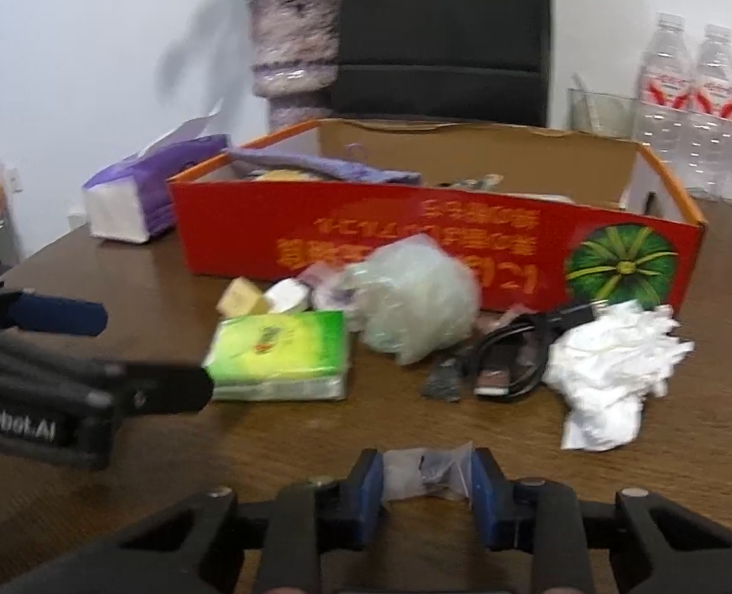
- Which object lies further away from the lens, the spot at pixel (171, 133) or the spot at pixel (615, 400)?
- The spot at pixel (171, 133).
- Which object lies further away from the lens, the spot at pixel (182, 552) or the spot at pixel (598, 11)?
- The spot at pixel (598, 11).
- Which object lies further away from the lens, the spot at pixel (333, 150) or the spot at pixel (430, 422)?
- The spot at pixel (333, 150).
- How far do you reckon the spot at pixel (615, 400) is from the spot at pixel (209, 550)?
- 16.1 centimetres.
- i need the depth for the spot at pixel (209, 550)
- 6.8 centimetres.
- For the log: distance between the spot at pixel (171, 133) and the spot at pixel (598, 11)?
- 51.9 centimetres.
